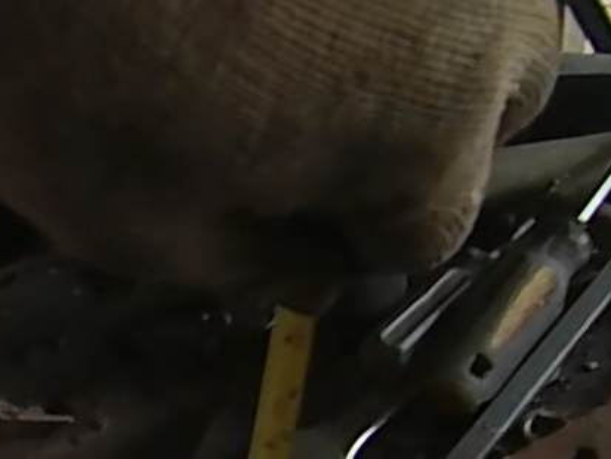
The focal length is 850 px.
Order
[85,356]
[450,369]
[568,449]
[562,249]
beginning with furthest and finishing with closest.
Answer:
[85,356]
[562,249]
[450,369]
[568,449]

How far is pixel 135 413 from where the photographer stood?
0.365m

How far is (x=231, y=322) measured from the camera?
0.416 m

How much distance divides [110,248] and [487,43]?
0.065 m

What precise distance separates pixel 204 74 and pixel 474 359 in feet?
0.780

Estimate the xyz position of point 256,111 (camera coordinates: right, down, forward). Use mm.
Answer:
(-6, -15, 108)

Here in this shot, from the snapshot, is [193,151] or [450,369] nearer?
[193,151]

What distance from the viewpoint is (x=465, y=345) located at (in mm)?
324

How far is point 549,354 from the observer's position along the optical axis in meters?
0.334

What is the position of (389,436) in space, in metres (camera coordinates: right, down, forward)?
(0.032, 0.079, 0.327)

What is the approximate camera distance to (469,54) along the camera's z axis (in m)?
0.117

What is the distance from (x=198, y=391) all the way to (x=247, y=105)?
0.283 metres

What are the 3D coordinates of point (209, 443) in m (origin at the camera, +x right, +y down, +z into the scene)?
(-0.039, 0.086, 0.338)

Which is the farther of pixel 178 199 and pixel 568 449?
pixel 568 449

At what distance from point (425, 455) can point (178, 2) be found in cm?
25.4

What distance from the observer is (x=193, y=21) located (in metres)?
0.101

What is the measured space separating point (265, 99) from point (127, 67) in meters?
0.018

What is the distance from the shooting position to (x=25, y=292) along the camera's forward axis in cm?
48.0

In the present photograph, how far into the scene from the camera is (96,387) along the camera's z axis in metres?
0.383

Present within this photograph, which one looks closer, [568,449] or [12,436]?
[568,449]

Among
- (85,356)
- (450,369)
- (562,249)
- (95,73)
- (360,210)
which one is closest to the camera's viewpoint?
(95,73)

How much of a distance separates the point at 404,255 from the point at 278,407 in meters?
0.063

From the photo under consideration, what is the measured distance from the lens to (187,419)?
362 mm
